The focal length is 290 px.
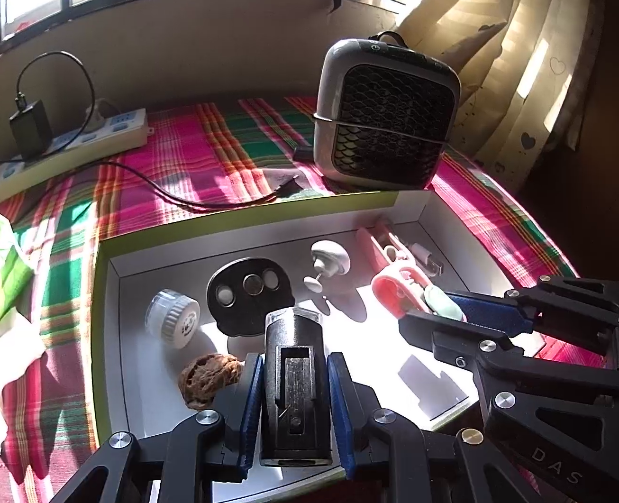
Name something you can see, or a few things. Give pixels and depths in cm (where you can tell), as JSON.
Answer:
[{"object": "black oval disc", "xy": [249, 291], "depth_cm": 14.2}, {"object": "trailing black cable", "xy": [196, 204]}, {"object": "white jar", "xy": [173, 317], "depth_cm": 12.2}, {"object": "power strip", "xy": [71, 149], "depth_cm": 23.7}, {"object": "white knob", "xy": [330, 260], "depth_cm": 17.1}, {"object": "pink clip", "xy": [394, 282], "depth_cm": 13.7}]

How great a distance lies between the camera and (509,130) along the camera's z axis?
2.089ft

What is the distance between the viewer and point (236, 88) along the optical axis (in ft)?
1.450

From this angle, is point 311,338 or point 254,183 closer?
point 311,338

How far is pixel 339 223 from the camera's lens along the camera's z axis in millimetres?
207

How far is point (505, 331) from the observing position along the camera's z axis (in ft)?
0.374

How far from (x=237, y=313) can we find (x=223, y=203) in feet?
0.347

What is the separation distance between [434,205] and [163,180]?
0.235m

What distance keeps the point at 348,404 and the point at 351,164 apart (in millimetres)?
201

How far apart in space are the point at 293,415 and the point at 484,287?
0.546 feet

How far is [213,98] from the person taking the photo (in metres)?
0.407

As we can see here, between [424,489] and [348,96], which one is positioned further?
[348,96]

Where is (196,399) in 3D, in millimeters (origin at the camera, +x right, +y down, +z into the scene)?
(-47, 60, 103)

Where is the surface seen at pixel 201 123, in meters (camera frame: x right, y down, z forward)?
(-0.135, -0.168, 0.333)

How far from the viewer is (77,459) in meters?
0.083

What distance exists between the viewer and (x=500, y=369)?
79mm

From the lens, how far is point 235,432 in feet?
0.220
